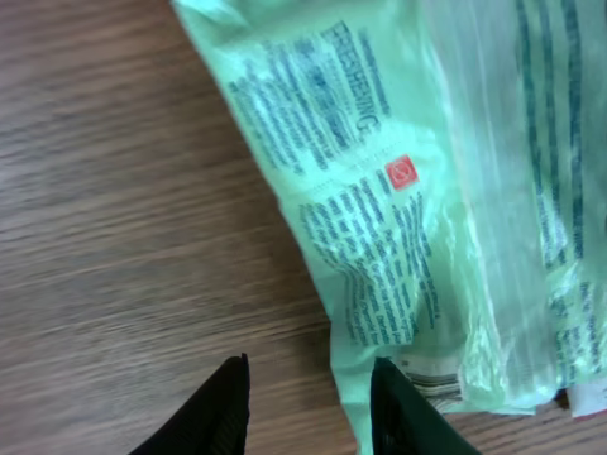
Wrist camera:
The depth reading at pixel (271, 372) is 0.122 metres.
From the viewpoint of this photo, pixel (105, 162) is 0.101 metres away.
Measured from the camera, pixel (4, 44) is 0.092 metres away.
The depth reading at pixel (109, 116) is 0.098 metres.
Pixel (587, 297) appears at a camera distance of 0.088 metres.
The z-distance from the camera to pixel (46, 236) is 0.104 metres.
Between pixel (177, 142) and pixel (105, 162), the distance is 0.018 metres.
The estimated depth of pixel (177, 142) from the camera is 0.101 metres.
